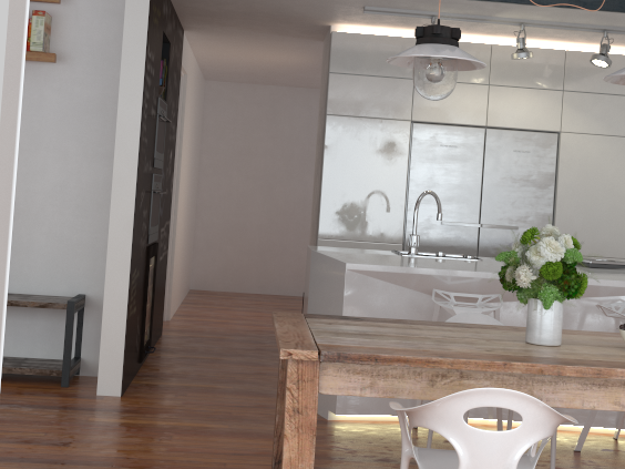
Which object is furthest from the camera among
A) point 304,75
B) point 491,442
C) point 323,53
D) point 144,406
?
point 304,75

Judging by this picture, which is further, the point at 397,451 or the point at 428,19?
the point at 428,19

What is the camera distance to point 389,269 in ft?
17.5

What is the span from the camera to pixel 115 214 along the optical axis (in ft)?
18.5

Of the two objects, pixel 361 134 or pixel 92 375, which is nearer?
pixel 92 375

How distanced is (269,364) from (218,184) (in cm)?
498

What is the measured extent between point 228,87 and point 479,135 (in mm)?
5064

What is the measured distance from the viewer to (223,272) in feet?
38.7

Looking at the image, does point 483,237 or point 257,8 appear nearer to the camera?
point 257,8

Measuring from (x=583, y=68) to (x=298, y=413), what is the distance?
495 centimetres

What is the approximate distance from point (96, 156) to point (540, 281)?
3414 mm

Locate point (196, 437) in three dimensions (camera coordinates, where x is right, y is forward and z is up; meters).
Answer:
(-0.57, 4.90, -0.99)

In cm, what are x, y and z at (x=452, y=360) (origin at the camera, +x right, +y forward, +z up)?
(45, 317, -40)

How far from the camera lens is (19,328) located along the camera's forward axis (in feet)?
20.3

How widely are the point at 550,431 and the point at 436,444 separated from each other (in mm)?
2185

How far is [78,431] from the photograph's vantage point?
4844mm

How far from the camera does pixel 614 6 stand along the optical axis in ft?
19.9

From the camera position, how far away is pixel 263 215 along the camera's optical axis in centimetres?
1180

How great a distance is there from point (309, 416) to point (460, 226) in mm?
4315

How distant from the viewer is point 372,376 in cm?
321

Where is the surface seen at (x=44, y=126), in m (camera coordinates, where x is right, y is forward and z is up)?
(-1.67, 6.13, 0.67)

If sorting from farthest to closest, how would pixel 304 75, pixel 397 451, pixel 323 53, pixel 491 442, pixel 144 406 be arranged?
1. pixel 304 75
2. pixel 323 53
3. pixel 144 406
4. pixel 397 451
5. pixel 491 442

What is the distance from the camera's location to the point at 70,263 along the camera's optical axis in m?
6.18
